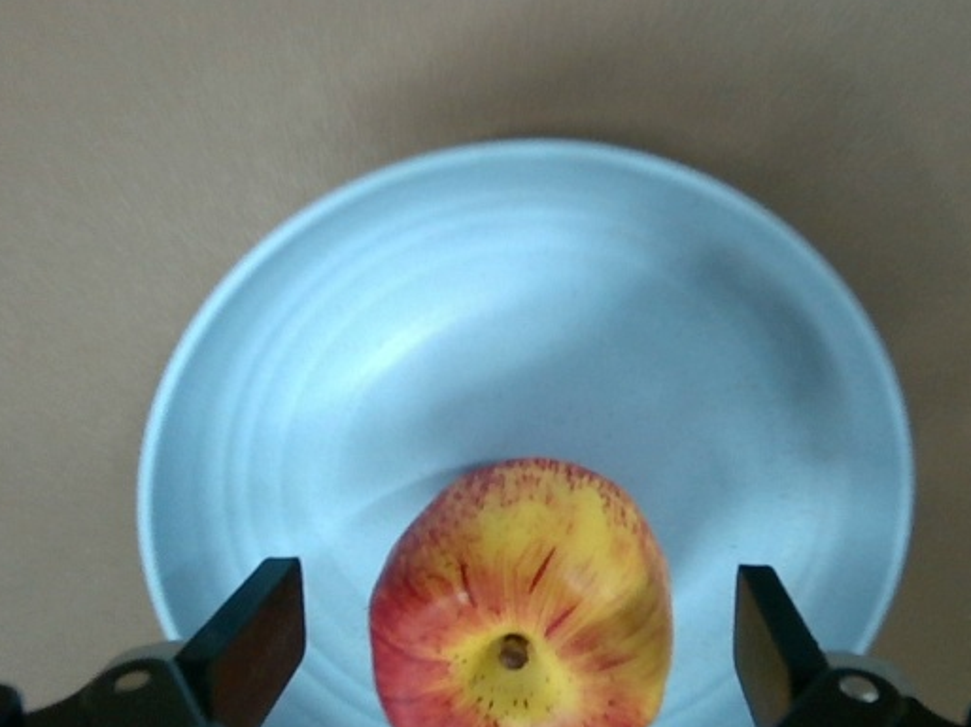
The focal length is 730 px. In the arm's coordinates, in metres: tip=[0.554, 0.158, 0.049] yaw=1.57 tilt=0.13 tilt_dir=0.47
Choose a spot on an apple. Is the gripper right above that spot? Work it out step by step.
Apple: pixel (516, 627)
Going straight down, the gripper lands at: (521, 607)
Error right in the picture ≈ -0.001 m
Error up in the picture ≈ 0.000 m
Picture right, in the arm's axes = (cos(yaw), sin(yaw)) = (cos(1.57), sin(1.57)) = (0.001, 1.000)
Picture up, in the arm's axes = (-sin(yaw), cos(yaw)) = (-1.000, 0.001)
Move = error right · picture right + error up · picture up = -0.001 · (0.001, 1.000) + 0.000 · (-1.000, 0.001) = (0.000, -0.001) m
Goal = tip + move = (0.554, 0.158) + (0.000, -0.001) = (0.554, 0.157) m
Distance to move = √(0.000² + (-0.001)²) = 0.001 m
Lined up (within 0.02 m)? 0.001 < 0.02, so yes
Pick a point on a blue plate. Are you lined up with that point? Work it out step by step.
Blue plate: pixel (526, 287)
Going straight down, the gripper lands at: (521, 607)
Error right in the picture ≈ 0.003 m
Error up in the picture ≈ 0.065 m
Picture right, in the arm's axes = (cos(yaw), sin(yaw)) = (cos(1.57), sin(1.57)) = (0.001, 1.000)
Picture up, in the arm's axes = (-sin(yaw), cos(yaw)) = (-1.000, 0.001)
Move = error right · picture right + error up · picture up = 0.003 · (0.001, 1.000) + 0.065 · (-1.000, 0.001) = (-0.065, 0.003) m
Goal = tip + move = (0.554, 0.158) + (-0.065, 0.003) = (0.489, 0.161) m
Distance to move = √((-0.065)² + 0.003²) = 0.065 m
Lined up (within 0.02 m)? 0.065 ≥ 0.02, so no
